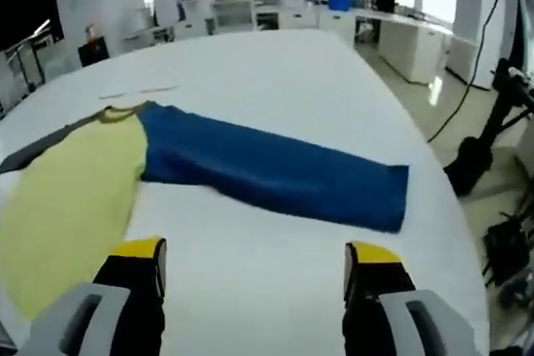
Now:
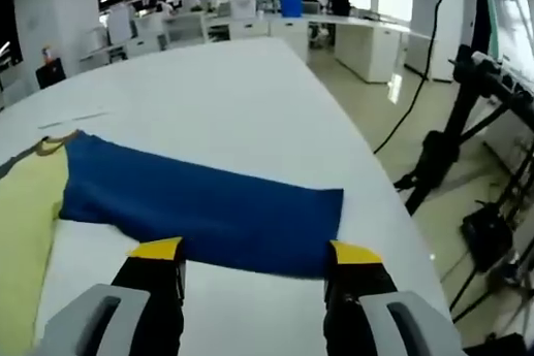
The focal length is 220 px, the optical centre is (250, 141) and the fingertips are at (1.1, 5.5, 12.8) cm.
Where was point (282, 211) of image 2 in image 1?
[360, 179]
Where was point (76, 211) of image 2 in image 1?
[162, 173]
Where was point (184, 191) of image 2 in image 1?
[273, 157]
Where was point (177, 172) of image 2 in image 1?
[262, 142]
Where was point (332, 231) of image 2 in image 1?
[400, 202]
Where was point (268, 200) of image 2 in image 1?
[347, 169]
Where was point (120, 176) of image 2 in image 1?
[208, 143]
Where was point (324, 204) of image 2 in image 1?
[393, 178]
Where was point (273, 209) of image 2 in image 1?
[352, 177]
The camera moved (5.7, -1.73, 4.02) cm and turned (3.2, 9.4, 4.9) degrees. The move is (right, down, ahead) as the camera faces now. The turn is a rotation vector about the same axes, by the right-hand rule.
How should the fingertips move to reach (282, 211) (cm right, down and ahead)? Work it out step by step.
Same point in image 1: (360, 179)
Lens distortion: too large to triangulate
Depth ~ 18.4 cm
Right of the camera ~ 2.8 cm
Down from the camera ~ 6.0 cm
From the fingertips = (right, down, depth) - fingertips = (2.8, 6.0, 18.4) - (1.1, 5.5, 12.8) = (1.7, 0.5, 5.6) cm
Between the fingers? no
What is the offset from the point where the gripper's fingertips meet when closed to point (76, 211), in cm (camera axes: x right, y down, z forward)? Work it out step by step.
Same point in image 1: (162, 173)
Lens distortion: too large to triangulate
Depth ~ 18.5 cm
Right of the camera ~ -20.1 cm
Down from the camera ~ 8.0 cm
From the fingertips = (right, down, depth) - fingertips = (-20.1, 8.0, 18.5) - (1.1, 5.5, 12.8) = (-21.2, 2.5, 5.7) cm
Between the fingers? no
